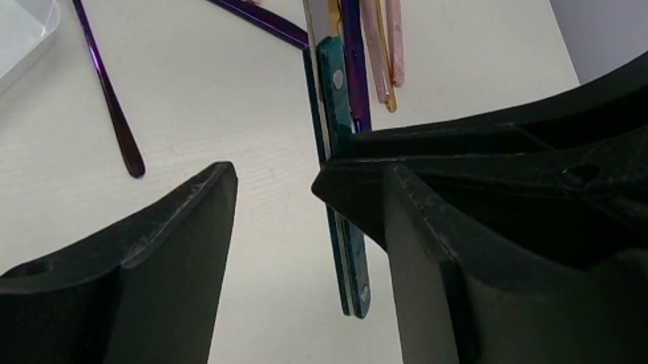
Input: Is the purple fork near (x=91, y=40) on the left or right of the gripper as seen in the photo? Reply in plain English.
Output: Confirmed: left.
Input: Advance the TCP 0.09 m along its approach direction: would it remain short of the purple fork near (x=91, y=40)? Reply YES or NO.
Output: YES.
